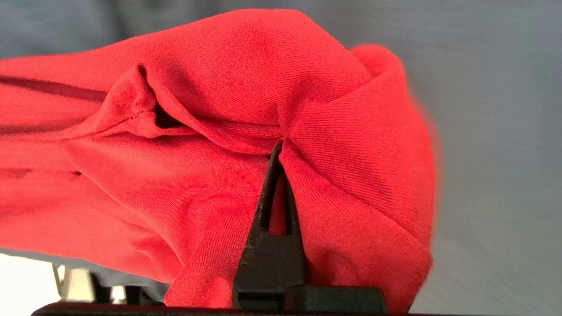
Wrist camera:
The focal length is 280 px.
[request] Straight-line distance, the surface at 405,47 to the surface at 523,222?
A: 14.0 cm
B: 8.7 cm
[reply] A
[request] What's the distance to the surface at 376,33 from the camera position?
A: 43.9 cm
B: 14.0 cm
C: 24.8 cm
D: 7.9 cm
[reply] B
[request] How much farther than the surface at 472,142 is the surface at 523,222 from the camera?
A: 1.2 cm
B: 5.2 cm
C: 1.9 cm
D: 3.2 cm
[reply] D
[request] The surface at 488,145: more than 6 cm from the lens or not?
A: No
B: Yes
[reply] B
